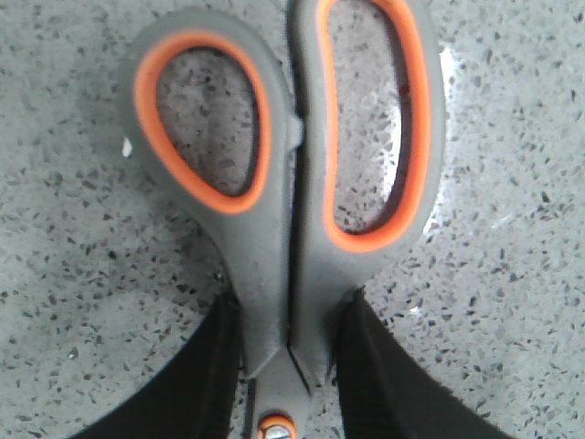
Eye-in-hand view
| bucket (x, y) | not found |
